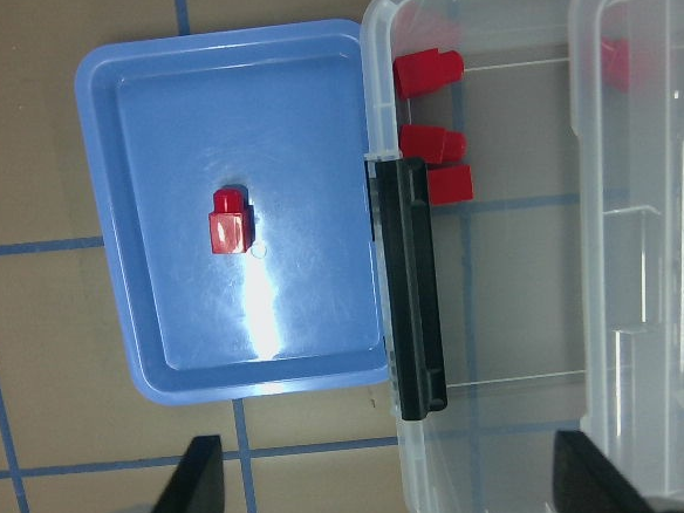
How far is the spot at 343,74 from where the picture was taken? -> 49.3 cm from the camera.
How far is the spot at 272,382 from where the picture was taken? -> 52.8 cm from the camera.
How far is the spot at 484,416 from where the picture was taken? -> 56.5 cm from the camera.
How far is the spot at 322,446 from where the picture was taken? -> 57.0 cm from the camera.
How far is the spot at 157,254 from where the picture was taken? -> 52.5 cm from the camera.
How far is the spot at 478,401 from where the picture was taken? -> 56.2 cm from the camera.
